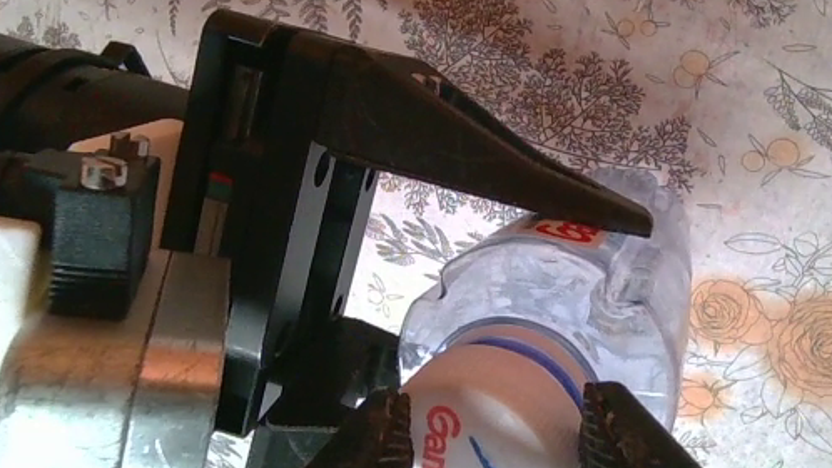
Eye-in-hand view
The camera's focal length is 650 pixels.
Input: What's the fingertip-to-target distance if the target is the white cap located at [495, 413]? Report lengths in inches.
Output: roughly 0.3 inches
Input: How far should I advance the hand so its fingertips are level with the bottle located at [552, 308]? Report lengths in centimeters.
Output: roughly 2.7 centimeters
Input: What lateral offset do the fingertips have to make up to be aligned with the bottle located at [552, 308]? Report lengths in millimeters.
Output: 10 millimeters to the right
